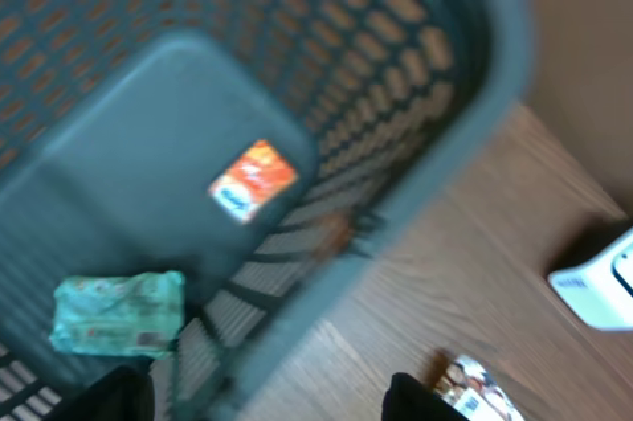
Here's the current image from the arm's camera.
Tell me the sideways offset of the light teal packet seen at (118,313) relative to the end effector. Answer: Left: 0.131m
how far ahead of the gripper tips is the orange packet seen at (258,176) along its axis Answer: 0.340m
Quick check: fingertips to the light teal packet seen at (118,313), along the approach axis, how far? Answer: 0.245m
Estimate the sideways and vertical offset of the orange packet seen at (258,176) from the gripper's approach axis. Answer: Left: 0.007m, down: 0.059m
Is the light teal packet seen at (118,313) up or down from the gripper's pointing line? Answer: Down
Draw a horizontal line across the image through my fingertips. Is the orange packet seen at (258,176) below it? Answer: No
